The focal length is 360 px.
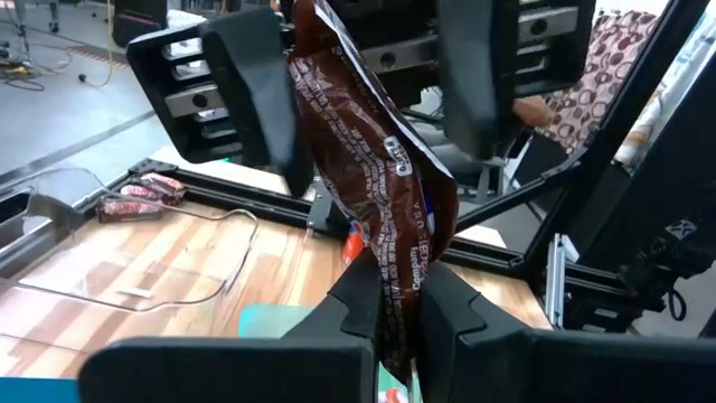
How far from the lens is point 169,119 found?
155 millimetres

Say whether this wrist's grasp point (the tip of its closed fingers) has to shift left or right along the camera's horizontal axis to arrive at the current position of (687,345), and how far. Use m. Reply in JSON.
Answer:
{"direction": "right", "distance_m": 0.023}

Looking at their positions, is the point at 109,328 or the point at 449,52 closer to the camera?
the point at 449,52

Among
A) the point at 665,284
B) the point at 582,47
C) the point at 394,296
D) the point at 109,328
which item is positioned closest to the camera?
the point at 394,296

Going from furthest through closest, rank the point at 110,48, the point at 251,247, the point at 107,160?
1. the point at 110,48
2. the point at 107,160
3. the point at 251,247

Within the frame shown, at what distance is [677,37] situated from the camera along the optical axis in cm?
47.9

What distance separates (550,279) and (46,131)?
3129 millimetres

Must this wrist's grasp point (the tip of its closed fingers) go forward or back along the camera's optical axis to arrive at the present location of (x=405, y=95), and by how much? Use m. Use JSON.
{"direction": "forward", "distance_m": 0.060}

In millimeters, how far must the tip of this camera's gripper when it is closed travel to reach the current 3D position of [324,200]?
584

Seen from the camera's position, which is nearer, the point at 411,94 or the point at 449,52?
the point at 449,52

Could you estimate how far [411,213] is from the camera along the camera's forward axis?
8.3 cm

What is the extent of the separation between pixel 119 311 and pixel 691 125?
7.469 feet

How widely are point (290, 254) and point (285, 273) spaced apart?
4.7cm

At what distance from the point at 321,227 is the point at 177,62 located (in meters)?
0.484

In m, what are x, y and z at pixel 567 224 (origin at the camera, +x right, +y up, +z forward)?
(0.356, -0.034, 0.617)

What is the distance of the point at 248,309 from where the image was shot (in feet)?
1.200

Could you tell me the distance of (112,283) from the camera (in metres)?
0.433

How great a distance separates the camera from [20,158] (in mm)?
2109

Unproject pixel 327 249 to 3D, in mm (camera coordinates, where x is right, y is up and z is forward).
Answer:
(-55, -74, 606)

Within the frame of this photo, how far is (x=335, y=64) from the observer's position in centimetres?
8.8

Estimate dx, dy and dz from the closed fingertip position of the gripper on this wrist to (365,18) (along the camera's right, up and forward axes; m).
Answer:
(-0.008, 0.096, 0.040)

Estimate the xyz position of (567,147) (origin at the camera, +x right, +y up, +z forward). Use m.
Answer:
(1.756, 0.484, 3.047)

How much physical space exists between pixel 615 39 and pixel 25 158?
4120 mm

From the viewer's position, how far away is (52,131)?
97.01 inches

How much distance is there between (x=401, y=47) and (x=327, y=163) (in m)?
0.084

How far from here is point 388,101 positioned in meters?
0.088

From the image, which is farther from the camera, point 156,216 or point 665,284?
point 665,284
